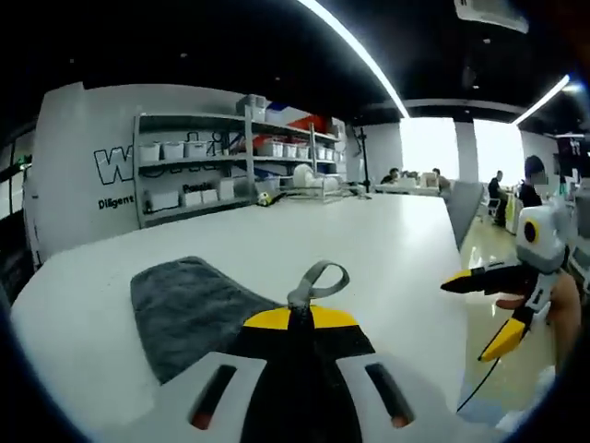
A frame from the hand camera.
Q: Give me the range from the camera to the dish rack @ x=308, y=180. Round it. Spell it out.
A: four feet
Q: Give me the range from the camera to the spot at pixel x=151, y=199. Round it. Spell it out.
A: six feet
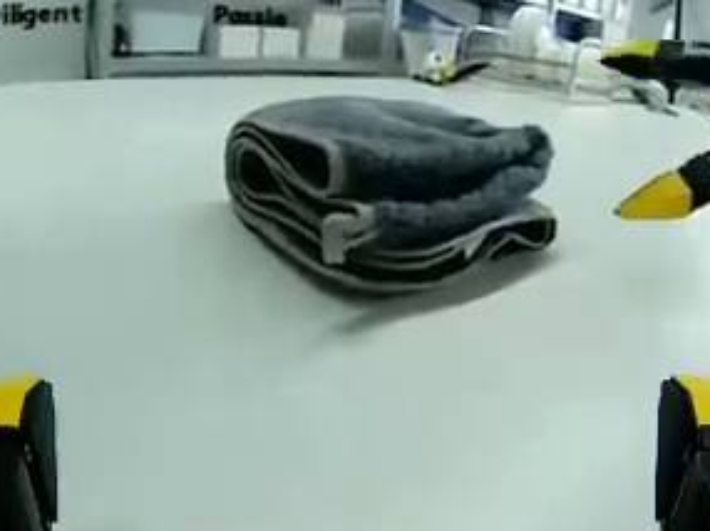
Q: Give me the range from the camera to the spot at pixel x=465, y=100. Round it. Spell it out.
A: four feet
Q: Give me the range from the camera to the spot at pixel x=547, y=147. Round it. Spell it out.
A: one foot
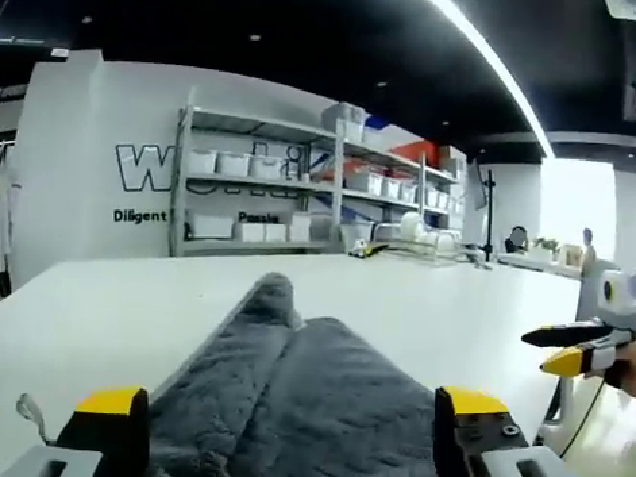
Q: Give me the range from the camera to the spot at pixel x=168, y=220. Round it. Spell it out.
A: eight feet
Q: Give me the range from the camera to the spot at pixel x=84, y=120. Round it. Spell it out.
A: six feet
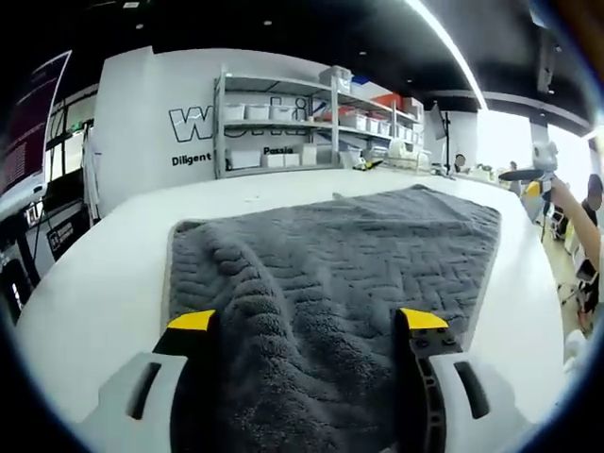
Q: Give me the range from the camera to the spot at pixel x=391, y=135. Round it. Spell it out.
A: eleven feet
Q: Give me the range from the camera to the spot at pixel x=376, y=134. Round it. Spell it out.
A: ten feet
